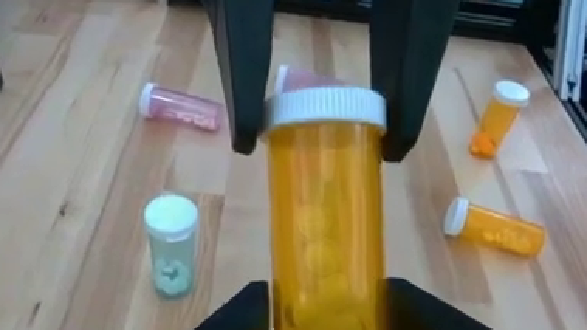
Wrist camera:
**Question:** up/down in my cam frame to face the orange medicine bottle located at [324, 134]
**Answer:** Up, in the image.

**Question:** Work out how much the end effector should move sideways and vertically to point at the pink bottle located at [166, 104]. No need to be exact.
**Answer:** 10 centimetres left and 0 centimetres up should do it.

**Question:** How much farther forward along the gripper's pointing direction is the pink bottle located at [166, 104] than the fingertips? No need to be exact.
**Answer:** It's 30 centimetres.

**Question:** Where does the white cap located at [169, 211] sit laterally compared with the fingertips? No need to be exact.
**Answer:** It's 7 centimetres left.

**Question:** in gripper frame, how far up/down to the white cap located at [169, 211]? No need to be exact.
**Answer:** The gripper's vertical error to the white cap located at [169, 211], expressed in its own frame, is 3 centimetres down.

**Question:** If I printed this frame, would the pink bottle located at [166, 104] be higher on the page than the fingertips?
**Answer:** Yes.

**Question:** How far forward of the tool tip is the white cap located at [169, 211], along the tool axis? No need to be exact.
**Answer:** Estimated 14 centimetres.

